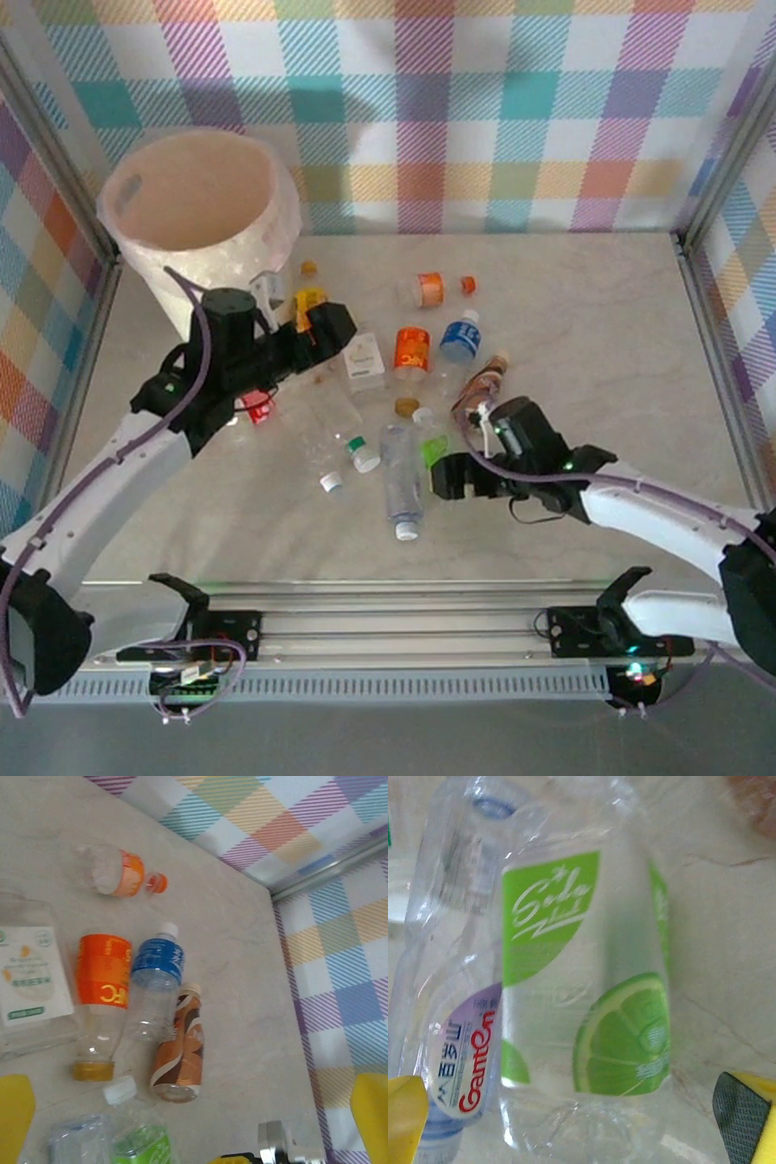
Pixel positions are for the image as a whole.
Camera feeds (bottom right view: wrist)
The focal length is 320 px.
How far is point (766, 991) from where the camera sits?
0.124m

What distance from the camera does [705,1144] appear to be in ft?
0.424

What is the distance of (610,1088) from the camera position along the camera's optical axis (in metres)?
0.091

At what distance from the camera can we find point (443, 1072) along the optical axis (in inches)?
5.30

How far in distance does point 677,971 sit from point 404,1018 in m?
0.132

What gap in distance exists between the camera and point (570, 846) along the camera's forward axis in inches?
3.87

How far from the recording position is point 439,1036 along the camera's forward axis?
13.6 centimetres

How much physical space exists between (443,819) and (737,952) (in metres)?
0.145

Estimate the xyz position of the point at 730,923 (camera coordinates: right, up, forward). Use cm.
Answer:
(6.0, 1.9, 13.1)

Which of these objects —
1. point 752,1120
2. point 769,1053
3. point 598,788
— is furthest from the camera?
point 598,788

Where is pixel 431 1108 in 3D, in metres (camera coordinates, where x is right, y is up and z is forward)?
(-0.066, -0.061, 0.135)

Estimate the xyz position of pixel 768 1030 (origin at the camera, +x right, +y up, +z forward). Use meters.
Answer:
(0.071, -0.023, 0.123)

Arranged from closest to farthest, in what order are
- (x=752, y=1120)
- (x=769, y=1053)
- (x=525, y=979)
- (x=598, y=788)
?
(x=752, y=1120), (x=525, y=979), (x=769, y=1053), (x=598, y=788)

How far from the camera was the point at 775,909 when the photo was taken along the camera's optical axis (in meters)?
0.125

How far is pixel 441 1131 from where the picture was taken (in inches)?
5.46

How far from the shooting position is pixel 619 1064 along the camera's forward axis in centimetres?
9.1

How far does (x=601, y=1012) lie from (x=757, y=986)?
7.1 centimetres

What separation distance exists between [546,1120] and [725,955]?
0.305ft

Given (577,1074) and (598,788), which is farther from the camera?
(598,788)

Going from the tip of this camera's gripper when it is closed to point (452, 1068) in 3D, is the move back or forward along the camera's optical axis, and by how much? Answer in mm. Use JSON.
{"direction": "forward", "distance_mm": 43}

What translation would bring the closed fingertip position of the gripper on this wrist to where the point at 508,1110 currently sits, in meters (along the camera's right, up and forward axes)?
(-0.021, -0.011, 0.010)

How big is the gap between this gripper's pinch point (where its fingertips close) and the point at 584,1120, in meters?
0.011

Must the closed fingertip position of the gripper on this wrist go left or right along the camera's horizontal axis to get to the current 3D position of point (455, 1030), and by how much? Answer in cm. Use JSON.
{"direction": "left", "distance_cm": 5.2}

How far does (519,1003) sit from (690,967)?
0.076 metres

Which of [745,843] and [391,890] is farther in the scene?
[391,890]

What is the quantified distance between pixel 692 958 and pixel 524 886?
0.076 m

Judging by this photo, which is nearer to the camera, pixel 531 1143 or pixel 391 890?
pixel 531 1143
